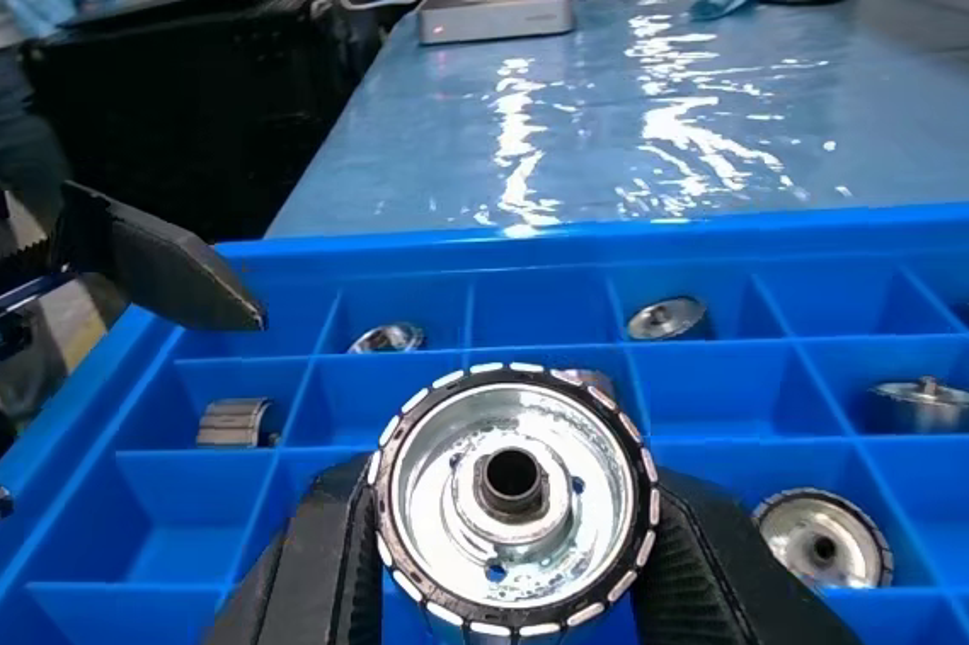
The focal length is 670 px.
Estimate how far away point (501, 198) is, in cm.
45.0
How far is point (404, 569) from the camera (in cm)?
8.4
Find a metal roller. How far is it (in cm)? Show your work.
Position in the image: (513, 475)
Endpoints: (426, 388), (600, 615)
Span in the image = √((600 − 426)² + (615 − 388)²) = 286 px
Physical span ≈ 3.8 cm
Depth = focal length × physical span / span in the image = 670 × 3.8 / 286 = 8.9 cm
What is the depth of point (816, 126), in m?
0.486
